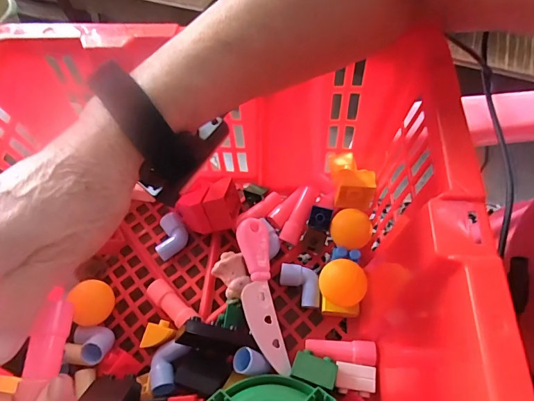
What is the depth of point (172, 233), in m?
0.361
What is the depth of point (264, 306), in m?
0.312
